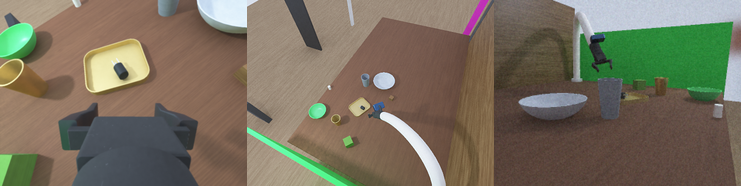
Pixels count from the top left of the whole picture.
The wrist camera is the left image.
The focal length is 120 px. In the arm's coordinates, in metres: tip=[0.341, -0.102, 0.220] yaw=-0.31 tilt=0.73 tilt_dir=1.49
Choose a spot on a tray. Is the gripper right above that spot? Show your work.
Tray: pixel (105, 72)
Where the gripper would land if lowered straight down: (135, 127)
Offset right in the picture ≈ -0.072 m
Offset up in the picture ≈ 0.140 m
Picture right, in the arm's axes = (cos(yaw), sin(yaw)) = (cos(-0.31), sin(-0.31)) = (0.952, -0.305)
Picture up, in the arm's axes = (-sin(yaw), cos(yaw)) = (0.305, 0.952)
Move = offset right × picture right + offset up × picture up = -0.072 × (0.952, -0.305) + 0.140 × (0.305, 0.952) = (-0.026, 0.155) m
New position = tip + move = (0.341, -0.102) + (-0.026, 0.155) = (0.315, 0.053) m
Length of the move = √((-0.026)² + 0.155²) = 0.157 m
Lined up (within 0.02 m)? 0.157 ≥ 0.02, so no
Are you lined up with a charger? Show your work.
Charger: pixel (120, 70)
Where the gripper would land if lowered straight down: (135, 127)
Offset right in the picture ≈ -0.027 m
Offset up in the picture ≈ 0.120 m
Picture right, in the arm's axes = (cos(yaw), sin(yaw)) = (cos(-0.31), sin(-0.31)) = (0.952, -0.305)
Picture up, in the arm's axes = (-sin(yaw), cos(yaw)) = (0.305, 0.952)
Move = offset right × picture right + offset up × picture up = -0.027 × (0.952, -0.305) + 0.120 × (0.305, 0.952) = (0.011, 0.122) m
New position = tip + move = (0.341, -0.102) + (0.011, 0.122) = (0.352, 0.020) m
Length of the move = √(0.011² + 0.122²) = 0.122 m
Lined up (within 0.02 m)? 0.122 ≥ 0.02, so no
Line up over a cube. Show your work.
Cube: pixel (16, 169)
Where the gripper would land if lowered straight down: (135, 127)
Offset right in the picture ≈ -0.212 m
Offset up in the picture ≈ -0.071 m
Picture right, in the arm's axes = (cos(yaw), sin(yaw)) = (cos(-0.31), sin(-0.31)) = (0.952, -0.305)
Picture up, in the arm's axes = (-sin(yaw), cos(yaw)) = (0.305, 0.952)
Move = offset right × picture right + offset up × picture up = -0.212 × (0.952, -0.305) + (-0.071) × (0.305, 0.952) = (-0.223, -0.003) m
New position = tip + move = (0.341, -0.102) + (-0.223, -0.003) = (0.118, -0.105) m
Length of the move = √((-0.223)² + (-0.003)²) = 0.223 m
Lined up before moving (within 0.02 m)? 0.223 ≥ 0.02, so no
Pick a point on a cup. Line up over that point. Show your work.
Cup: pixel (24, 80)
Where the gripper would land if lowered straight down: (135, 127)
Offset right in the picture ≈ -0.226 m
Offset up in the picture ≈ 0.093 m
Picture right, in the arm's axes = (cos(yaw), sin(yaw)) = (cos(-0.31), sin(-0.31)) = (0.952, -0.305)
Picture up, in the arm's axes = (-sin(yaw), cos(yaw)) = (0.305, 0.952)
Move = offset right × picture right + offset up × picture up = -0.226 × (0.952, -0.305) + 0.093 × (0.305, 0.952) = (-0.187, 0.157) m
New position = tip + move = (0.341, -0.102) + (-0.187, 0.157) = (0.154, 0.055) m
Length of the move = √((-0.187)² + 0.157²) = 0.244 m
Lined up before moving (within 0.02 m)? 0.244 ≥ 0.02, so no
